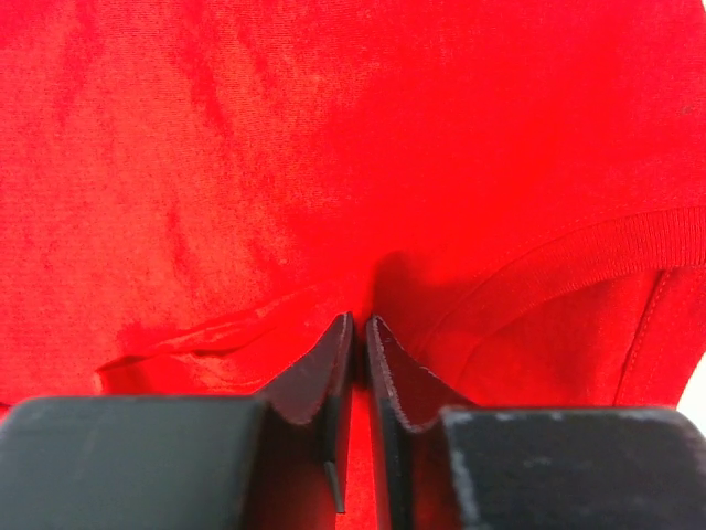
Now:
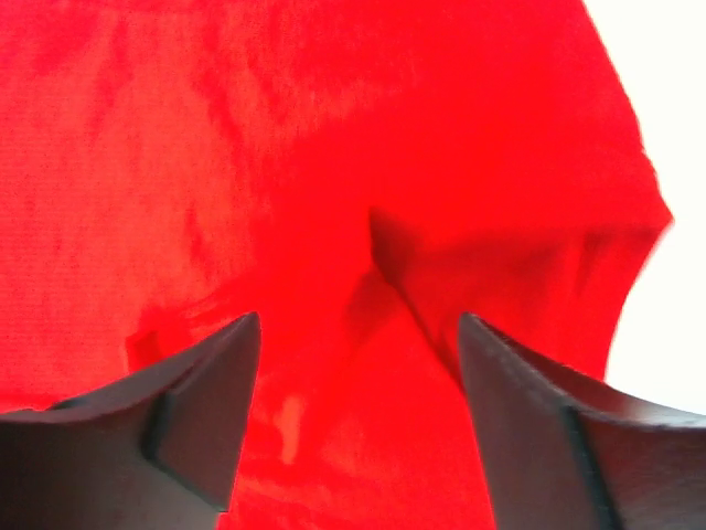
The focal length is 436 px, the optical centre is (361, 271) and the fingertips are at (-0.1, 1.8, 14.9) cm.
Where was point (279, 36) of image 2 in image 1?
[276, 5]
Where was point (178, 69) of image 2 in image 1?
[156, 41]
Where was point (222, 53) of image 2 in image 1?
[207, 24]
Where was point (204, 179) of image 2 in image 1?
[188, 178]
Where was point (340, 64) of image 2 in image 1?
[350, 40]
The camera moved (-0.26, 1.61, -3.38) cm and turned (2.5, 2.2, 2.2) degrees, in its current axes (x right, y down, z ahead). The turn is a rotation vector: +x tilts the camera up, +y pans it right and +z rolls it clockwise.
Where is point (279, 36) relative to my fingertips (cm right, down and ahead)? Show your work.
Match in image 1: (276, 5)
Lens distortion: small
Without the rotation = (276, 5) rotated by (-2.5, -2.2, -2.2) degrees = (251, 32)
Disparity in x = 251 − 279 = -28 px
Pixels from centre = 251 − 361 = -110 px
Depth = (focal length × move right − pixels from centre × move ahead) ÷ disparity = (436 × (-0.26) − (-110) × (-3.38)) ÷ (-28) = (-113.36 − 371.8) ÷ (-28) = -485.16 ÷ (-28) = 17.3 cm
Right of the camera = (x − centre x) × depth ÷ focal length = (279 − 361) × 17.3 ÷ 436 = -3.3 cm
Down from the camera = (y − centre y) × depth ÷ focal length = (36 − 271) × 17.3 ÷ 436 = -9.3 cm
Offset = (right, down, depth) − fingertips = (-3.3, -9.3, 17.3) − (-0.1, 1.8, 14.9) = (-3.2, -11.1, 2.4) cm
Between the fingers? no
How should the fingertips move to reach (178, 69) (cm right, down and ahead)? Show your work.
Match in image 1: (156, 41)
Lens distortion: small
Without the rotation = (156, 41) rotated by (-2.5, -2.2, -2.2) degrees = (131, 69)
Disparity in x = 131 − 178 = -47 px
Pixels from centre = 131 − 361 = -230 px
Depth = (focal length × move right − pixels from centre × move ahead) ÷ disparity = (436 × (-0.26) − (-230) × (-3.38)) ÷ (-47) = (-113.36 − 777.4) ÷ (-47) = -890.76 ÷ (-47) = 19.0 cm
Right of the camera ≈ -8.1 cm
Down from the camera ≈ -8.9 cm
Offset = (right, down, depth) − fingertips = (-8.1, -8.9, 19.0) − (-0.1, 1.8, 14.9) = (-8.0, -10.7, 4.1) cm
Between the fingers? no
